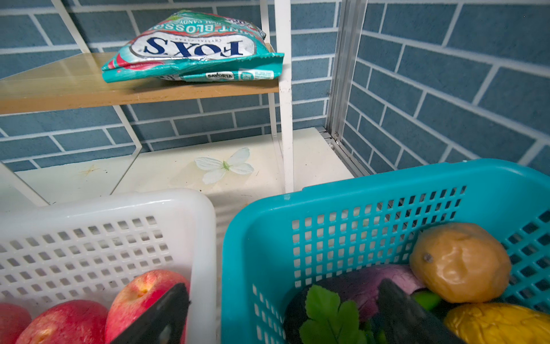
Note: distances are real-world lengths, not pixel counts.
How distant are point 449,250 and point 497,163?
0.291 ft

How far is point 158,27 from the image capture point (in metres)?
0.168

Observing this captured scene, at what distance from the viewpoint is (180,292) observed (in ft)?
0.274

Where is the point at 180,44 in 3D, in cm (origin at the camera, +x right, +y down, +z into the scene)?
(-8.1, -10.4, 15.9)

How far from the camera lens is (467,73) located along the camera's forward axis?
22.1 cm

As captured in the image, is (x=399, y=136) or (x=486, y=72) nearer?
(x=486, y=72)

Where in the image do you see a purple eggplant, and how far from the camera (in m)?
(351,286), 0.178 m

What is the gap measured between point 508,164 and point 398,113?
0.580ft

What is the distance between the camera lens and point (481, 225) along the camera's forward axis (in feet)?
0.606

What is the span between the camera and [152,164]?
0.374m

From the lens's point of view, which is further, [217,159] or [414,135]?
[217,159]

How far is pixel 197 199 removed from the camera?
152 mm

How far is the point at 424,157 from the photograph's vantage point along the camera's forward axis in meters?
0.294

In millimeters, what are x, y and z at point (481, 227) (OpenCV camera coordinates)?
(194, 42, 185)

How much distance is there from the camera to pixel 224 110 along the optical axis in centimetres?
41.7

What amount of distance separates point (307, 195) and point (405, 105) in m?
0.267

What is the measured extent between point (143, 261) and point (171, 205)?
6.4 centimetres

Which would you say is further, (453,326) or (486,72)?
(486,72)
